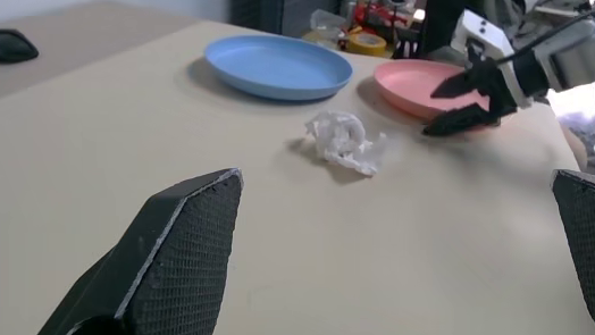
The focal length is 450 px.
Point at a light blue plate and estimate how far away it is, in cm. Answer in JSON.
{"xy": [268, 66], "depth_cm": 60.4}
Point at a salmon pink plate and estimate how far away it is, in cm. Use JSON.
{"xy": [407, 83], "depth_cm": 64.0}
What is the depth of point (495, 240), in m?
0.362
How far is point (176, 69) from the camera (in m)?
0.562
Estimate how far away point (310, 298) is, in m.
0.276
